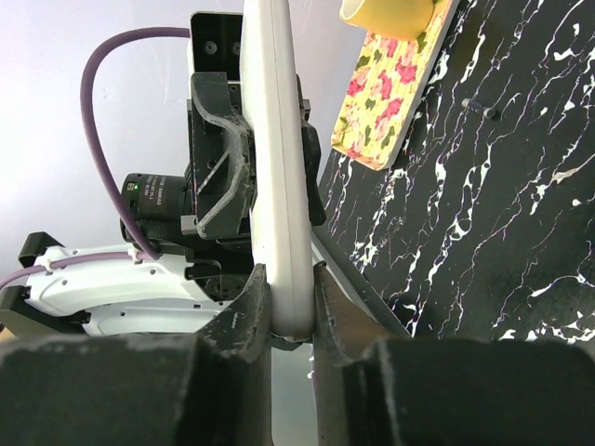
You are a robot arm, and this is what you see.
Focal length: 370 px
farther from lens, the spot at column 286, row 301 or the spot at column 208, row 180:
The spot at column 208, row 180.
direct distance the spot at column 73, row 206–the spot at column 505, row 127:
0.734 metres.
camera depth of the spot at column 428, row 162:
0.439 metres.
the spot at column 505, row 127 distance from viewpoint:
0.346 metres.
foreground pick, the spot at column 421, row 146 vs the spot at column 345, row 163:
The spot at column 421, row 146.
